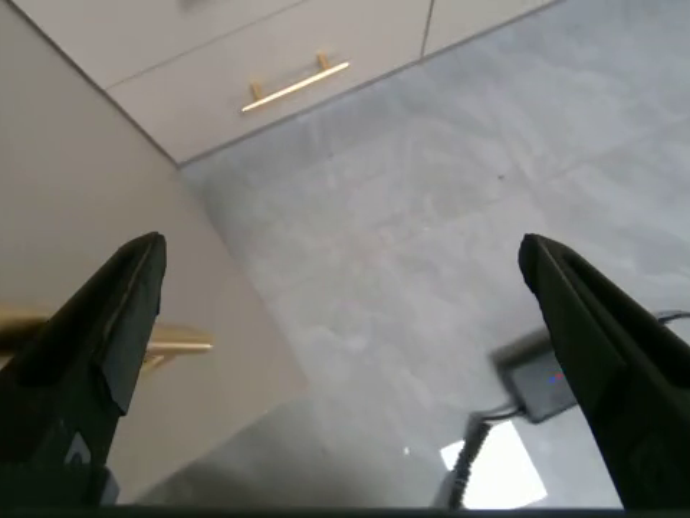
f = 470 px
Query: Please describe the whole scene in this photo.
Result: The camera looks down at a grey, marble-patterned floor beside pale cabinet fronts with gold handles. Two dark gripper fingers enter from the left and right sides. A small black box with cables lies on the floor at the lower right, near a bright patch of reflected light.
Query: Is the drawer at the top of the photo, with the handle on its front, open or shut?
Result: Shut
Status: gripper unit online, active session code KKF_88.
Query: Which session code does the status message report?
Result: The reported session code is KKF_88.
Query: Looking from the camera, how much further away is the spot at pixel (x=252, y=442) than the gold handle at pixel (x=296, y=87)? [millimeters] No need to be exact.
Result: About 158 millimeters.
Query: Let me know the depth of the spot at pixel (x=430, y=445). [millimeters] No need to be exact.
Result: About 754 millimeters.
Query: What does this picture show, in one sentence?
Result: The picture shows a dark two-fingered gripper above a grey floor, with pale cabinets bearing gold handles and a black box with cables nearby.
